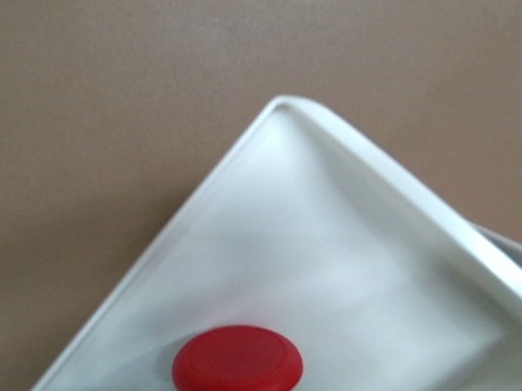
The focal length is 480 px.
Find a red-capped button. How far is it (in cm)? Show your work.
Position in the image: (236, 369)
Edges: (173, 370), (302, 370)
Apparent size = 302 − 173 = 129 px
True size ≈ 3.9 cm
Distance from the camera = focal length × true size ÷ apparent size = 480 × 3.9 ÷ 129 = 14.5 cm
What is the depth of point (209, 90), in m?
0.273
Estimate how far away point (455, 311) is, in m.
0.163
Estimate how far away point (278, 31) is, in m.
0.267
